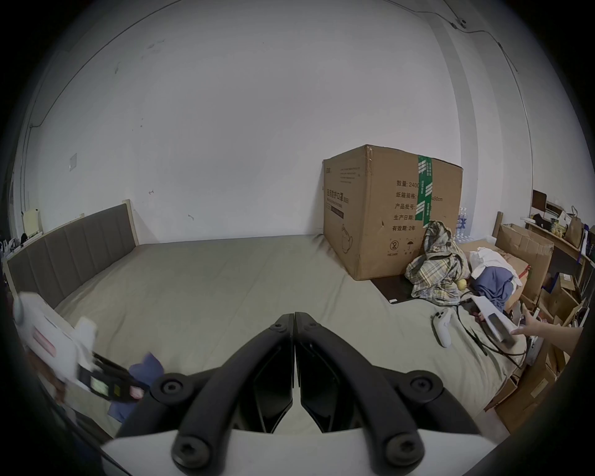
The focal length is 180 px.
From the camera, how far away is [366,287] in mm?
606

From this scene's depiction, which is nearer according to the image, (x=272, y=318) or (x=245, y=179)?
(x=272, y=318)

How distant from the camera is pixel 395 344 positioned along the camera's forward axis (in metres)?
0.356

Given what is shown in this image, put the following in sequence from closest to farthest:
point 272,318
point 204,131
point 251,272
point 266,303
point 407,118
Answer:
point 272,318 < point 266,303 < point 251,272 < point 204,131 < point 407,118

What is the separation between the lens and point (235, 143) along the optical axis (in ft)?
3.192

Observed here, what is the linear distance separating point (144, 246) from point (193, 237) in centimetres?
45.1

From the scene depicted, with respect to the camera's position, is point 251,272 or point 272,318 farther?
point 251,272

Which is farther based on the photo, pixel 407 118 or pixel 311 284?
pixel 407 118

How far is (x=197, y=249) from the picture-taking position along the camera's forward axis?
0.965 metres

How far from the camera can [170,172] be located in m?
0.974

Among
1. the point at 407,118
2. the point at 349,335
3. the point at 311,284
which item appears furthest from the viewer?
the point at 407,118

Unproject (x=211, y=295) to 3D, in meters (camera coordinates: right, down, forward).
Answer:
(-0.309, 0.203, 0.565)

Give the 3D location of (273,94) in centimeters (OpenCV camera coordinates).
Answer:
(-15.8, -92.8, 88.1)

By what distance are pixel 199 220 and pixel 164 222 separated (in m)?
0.321

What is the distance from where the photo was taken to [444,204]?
577 mm

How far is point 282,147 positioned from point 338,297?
0.930m

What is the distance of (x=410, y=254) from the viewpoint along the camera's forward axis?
2.094 feet

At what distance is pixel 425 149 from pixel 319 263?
129.5cm

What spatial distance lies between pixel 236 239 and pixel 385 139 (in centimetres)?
127.0

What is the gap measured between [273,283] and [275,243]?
428 millimetres

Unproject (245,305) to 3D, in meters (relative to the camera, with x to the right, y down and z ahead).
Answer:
(-0.166, 0.214, 0.524)

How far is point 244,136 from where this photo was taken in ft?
3.166

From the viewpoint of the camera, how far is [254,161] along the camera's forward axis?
3.373ft
